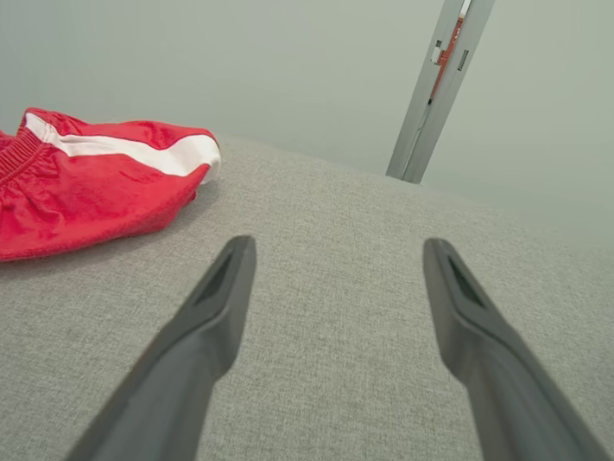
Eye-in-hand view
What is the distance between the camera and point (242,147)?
47.0 centimetres

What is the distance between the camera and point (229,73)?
75.4 centimetres

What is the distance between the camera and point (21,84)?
78.7 centimetres

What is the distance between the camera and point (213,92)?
77.3 centimetres

